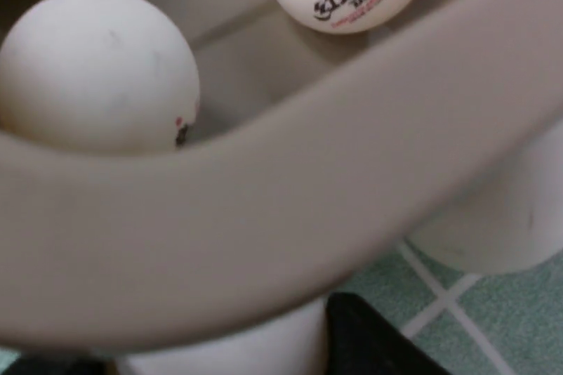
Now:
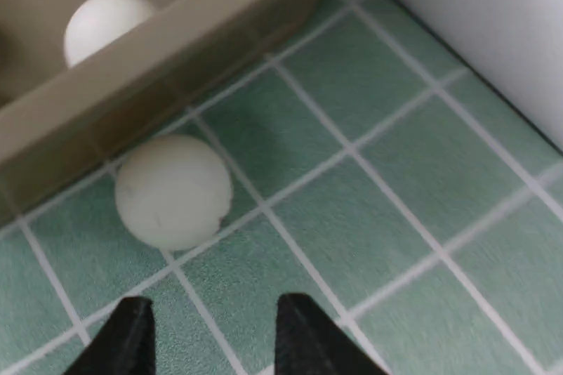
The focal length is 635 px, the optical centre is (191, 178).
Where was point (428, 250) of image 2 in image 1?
out of view
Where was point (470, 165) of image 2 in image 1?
out of view
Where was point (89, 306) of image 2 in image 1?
hidden
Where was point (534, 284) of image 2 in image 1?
out of view
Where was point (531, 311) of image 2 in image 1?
out of view
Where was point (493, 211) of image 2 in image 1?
out of view
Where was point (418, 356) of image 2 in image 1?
out of view
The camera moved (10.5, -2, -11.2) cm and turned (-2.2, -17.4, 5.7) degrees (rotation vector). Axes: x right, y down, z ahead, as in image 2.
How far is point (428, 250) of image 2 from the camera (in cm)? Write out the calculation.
Match in image 1: out of view, so can't triangulate
Estimated depth ≈ 22.5 cm
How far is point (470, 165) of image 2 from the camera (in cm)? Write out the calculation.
Match in image 1: out of view, so can't triangulate
Estimated depth ≈ 23.5 cm
